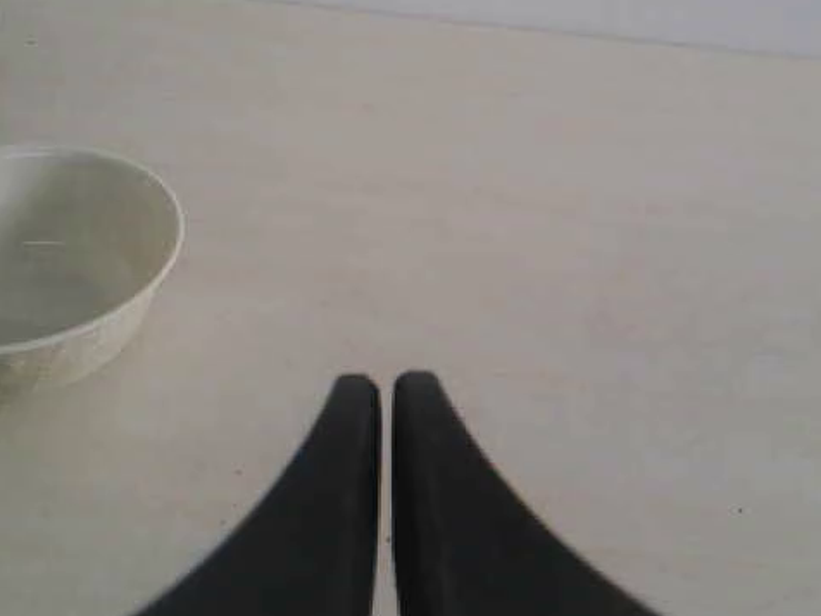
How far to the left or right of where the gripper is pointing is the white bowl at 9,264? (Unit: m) left 0.170 m
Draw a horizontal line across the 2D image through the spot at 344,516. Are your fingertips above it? yes
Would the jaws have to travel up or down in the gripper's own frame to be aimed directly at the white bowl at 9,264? down
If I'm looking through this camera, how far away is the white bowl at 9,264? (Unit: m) about 0.385 m
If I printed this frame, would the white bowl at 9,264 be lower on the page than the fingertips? no
